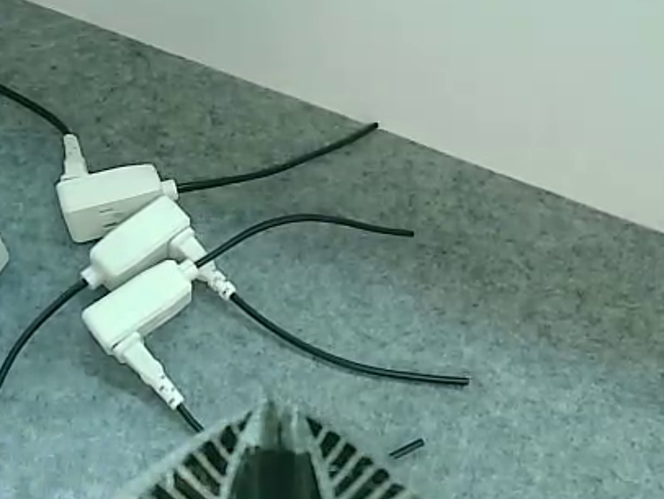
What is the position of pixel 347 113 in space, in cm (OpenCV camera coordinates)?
(0.9, -8.1, 44.3)

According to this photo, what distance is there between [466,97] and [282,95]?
0.368 ft

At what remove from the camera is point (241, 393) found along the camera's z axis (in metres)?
0.35

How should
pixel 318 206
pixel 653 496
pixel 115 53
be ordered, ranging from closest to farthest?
1. pixel 653 496
2. pixel 318 206
3. pixel 115 53

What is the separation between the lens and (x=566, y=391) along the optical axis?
37.3cm

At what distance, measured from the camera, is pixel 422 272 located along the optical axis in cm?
39.7

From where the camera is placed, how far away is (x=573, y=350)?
15.15 inches

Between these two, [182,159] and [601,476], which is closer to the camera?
[601,476]

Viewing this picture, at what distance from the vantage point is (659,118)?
372 mm

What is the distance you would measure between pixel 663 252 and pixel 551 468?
15.2cm

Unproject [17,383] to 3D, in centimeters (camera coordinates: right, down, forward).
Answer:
(-14.5, 6.2, 33.9)

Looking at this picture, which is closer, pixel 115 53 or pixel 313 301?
pixel 313 301

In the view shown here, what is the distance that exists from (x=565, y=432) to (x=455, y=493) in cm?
6.6

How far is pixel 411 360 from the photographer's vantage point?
370 millimetres

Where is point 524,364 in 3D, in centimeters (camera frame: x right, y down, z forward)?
(9.9, 5.9, 37.8)

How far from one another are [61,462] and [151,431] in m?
0.04

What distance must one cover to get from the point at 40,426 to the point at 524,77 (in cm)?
28.8

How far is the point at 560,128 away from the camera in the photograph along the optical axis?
0.40 metres

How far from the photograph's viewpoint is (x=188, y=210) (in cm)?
39.6

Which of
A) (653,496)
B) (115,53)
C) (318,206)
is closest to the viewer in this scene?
(653,496)

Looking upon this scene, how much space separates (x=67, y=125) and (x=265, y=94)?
4.46 inches

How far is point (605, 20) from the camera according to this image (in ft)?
1.12
